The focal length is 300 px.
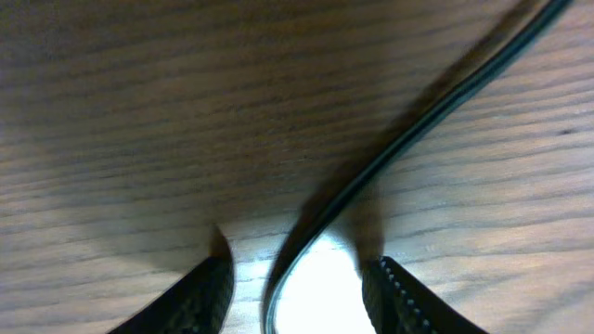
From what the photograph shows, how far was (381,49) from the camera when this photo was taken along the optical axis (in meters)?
0.071

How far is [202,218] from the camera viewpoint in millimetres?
85

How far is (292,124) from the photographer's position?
7.6 cm

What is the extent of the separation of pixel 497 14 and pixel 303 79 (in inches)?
1.85

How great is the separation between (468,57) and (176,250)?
0.308ft

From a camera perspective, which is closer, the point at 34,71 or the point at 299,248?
the point at 34,71

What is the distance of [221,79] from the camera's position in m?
0.071

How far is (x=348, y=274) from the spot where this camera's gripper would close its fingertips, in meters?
0.017

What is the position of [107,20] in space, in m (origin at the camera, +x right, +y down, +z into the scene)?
(-0.042, -0.032, 0.065)

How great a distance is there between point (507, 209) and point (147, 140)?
104 mm

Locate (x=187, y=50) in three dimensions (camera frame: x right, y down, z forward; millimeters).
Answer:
(-26, -27, 68)

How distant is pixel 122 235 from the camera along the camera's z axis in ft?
0.282

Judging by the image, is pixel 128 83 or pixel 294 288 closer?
pixel 128 83

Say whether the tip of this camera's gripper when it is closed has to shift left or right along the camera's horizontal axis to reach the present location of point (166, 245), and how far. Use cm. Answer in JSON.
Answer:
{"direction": "left", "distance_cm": 3.8}

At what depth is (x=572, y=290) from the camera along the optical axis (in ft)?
0.344

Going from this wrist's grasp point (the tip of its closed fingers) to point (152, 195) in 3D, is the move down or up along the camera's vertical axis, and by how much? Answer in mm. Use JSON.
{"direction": "up", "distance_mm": 26}

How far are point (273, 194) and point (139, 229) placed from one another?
0.131ft

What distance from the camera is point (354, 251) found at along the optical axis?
93 mm

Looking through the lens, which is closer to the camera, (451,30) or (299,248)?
(451,30)

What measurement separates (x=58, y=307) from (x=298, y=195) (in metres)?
0.086

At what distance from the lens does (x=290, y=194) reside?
8.4cm

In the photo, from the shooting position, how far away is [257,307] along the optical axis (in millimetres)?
99

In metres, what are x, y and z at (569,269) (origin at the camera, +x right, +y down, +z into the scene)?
(0.091, 0.034, 0.101)

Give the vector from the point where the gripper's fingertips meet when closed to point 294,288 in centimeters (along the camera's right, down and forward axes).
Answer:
(-0.1, 0.5, 0.2)
